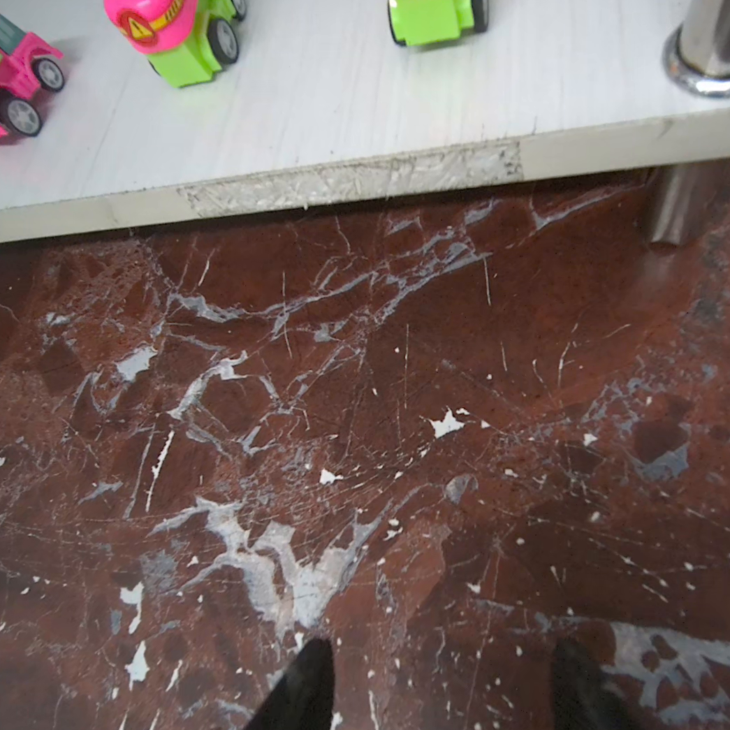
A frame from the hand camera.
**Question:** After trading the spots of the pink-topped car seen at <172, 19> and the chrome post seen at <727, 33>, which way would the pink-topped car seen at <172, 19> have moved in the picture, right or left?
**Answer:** Right.

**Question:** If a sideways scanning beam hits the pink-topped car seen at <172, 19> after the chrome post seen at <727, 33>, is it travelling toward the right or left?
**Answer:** Left.

